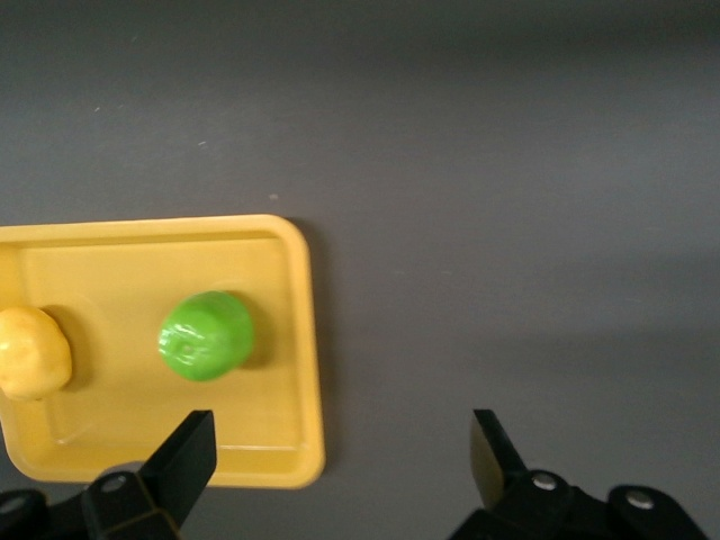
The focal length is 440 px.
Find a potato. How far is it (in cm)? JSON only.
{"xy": [33, 353], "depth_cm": 38.8}
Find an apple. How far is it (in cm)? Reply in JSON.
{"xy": [205, 334], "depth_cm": 35.0}
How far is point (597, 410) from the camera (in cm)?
40.4
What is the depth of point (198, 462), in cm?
13.7
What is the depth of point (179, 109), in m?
0.389
